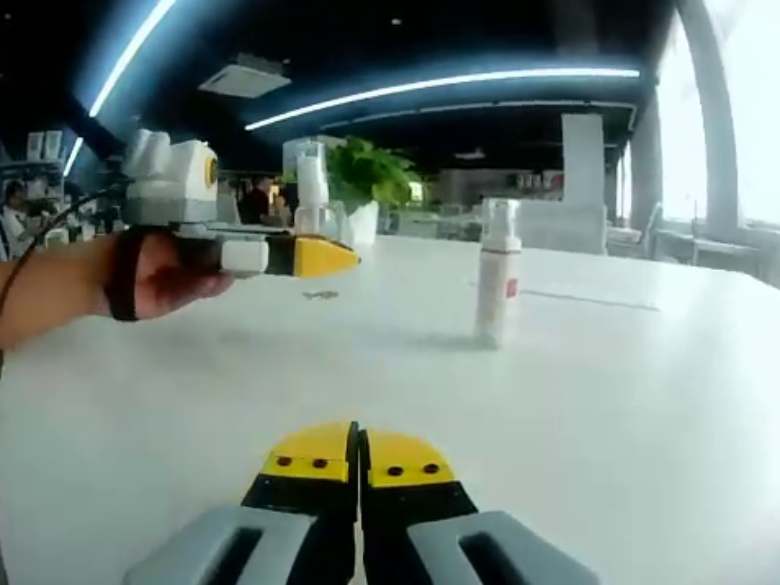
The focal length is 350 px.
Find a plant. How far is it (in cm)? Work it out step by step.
Location: (363, 170)
Endpoints: (370, 142), (375, 199)
Apparent span = sqrt((375 - 370)**2 + (199 - 142)**2) = 57 px
Actual span ~ 15.8 cm
Distance = focal length * actual span / apparent span = 350 * 15.8 / 57 = 97.0 cm
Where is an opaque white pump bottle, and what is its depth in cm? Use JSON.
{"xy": [502, 247], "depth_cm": 25.8}
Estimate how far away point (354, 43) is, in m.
3.04
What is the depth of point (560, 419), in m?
0.16
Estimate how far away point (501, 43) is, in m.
2.77
